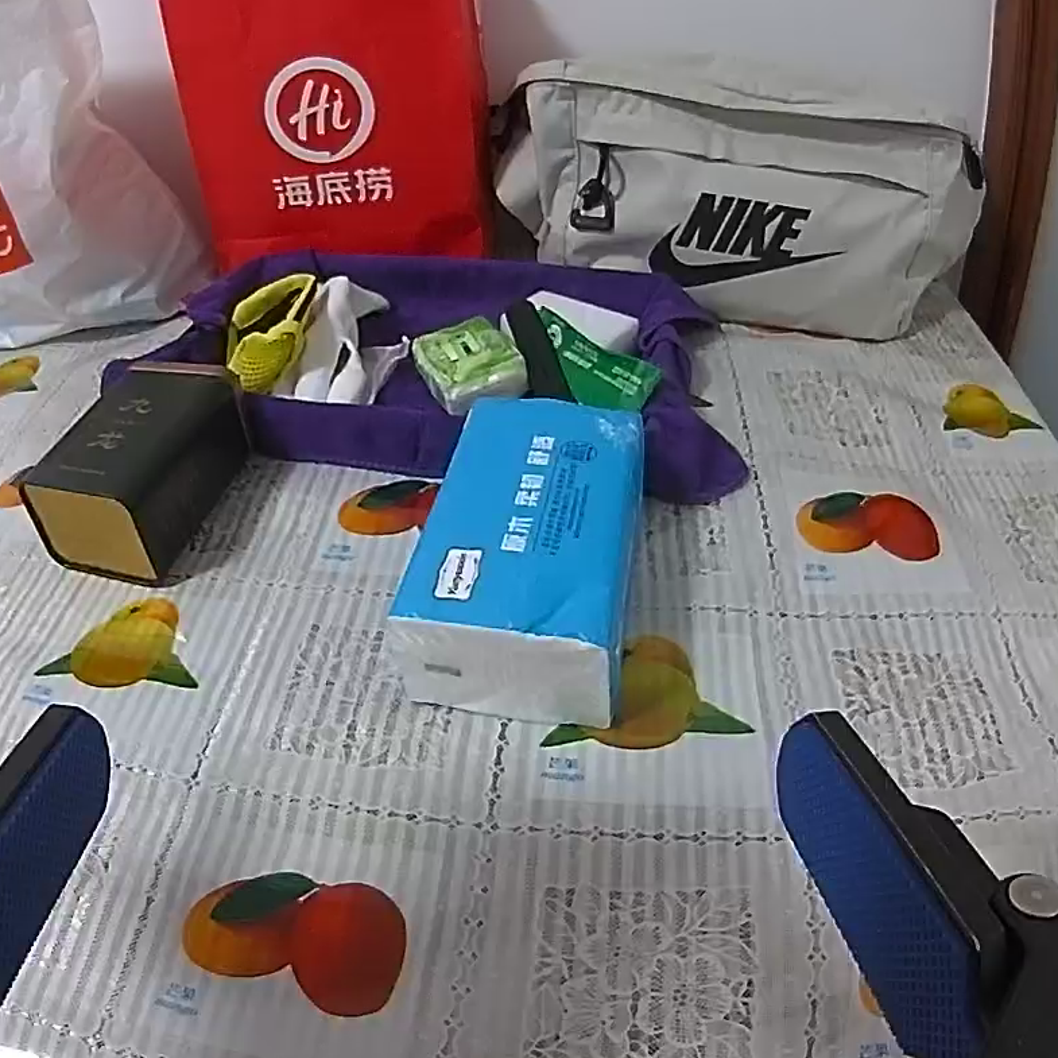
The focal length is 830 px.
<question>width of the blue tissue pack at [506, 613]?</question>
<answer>~8.8 centimetres.</answer>
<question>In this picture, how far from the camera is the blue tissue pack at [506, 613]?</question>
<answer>~31.2 centimetres.</answer>
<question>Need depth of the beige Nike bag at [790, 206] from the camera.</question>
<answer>~52.5 centimetres.</answer>
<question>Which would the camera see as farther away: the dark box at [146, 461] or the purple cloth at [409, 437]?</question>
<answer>The purple cloth.</answer>
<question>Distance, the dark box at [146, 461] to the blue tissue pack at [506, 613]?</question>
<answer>~20.6 centimetres.</answer>
